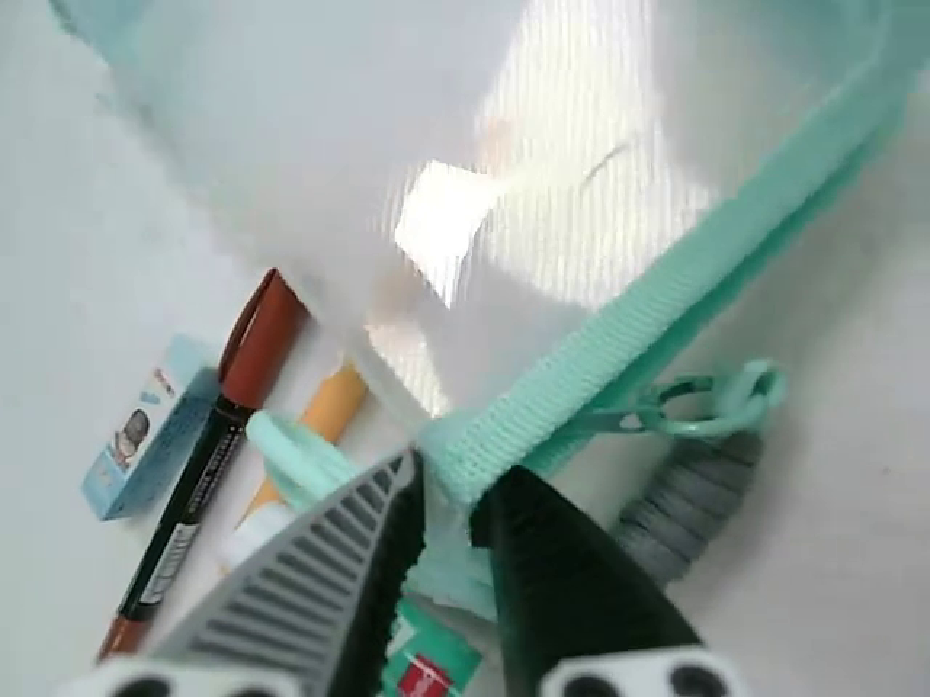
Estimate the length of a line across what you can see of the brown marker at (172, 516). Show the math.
Real size ≈ 13.0 cm
Edges: (103, 656), (288, 286)
Apparent size = √((288 − 103)² + (656 − 286)²) = 414 px
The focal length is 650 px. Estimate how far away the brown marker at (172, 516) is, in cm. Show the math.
Depth = focal length × real size / apparent size = 650 × 13.0 / 414 = 20.4 cm
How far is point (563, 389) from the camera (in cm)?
12.8
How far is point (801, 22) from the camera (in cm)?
14.3
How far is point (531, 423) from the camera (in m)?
0.127
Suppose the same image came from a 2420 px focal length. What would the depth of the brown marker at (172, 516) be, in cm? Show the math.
Depth = focal length × real size / apparent size = 2420 × 13.0 / 414 = 76.0 cm
